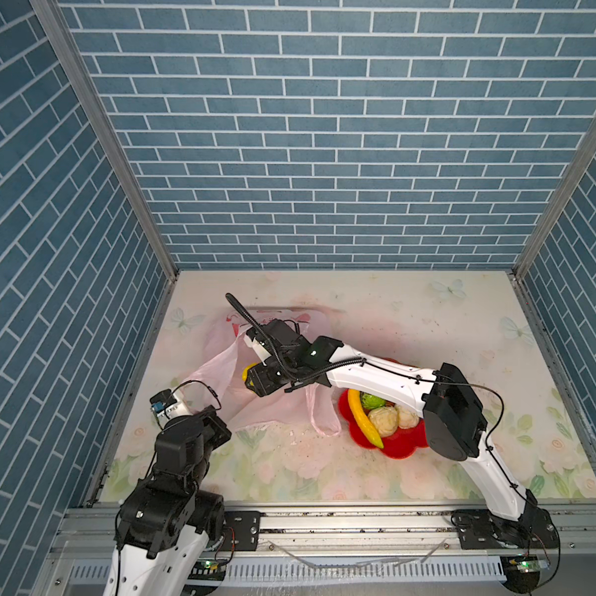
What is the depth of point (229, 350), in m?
0.764
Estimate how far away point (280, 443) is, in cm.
87.1
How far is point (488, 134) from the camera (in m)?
0.916
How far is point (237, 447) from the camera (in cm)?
86.4
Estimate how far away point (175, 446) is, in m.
0.527
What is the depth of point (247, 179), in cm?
101.0
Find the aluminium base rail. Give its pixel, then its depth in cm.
(577, 530), 77.1 cm
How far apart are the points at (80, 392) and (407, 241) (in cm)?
96.9
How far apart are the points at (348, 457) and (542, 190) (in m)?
0.902
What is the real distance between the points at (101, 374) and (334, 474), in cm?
61.1
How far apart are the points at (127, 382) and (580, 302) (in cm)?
125.6
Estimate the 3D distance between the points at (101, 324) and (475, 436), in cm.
86.3
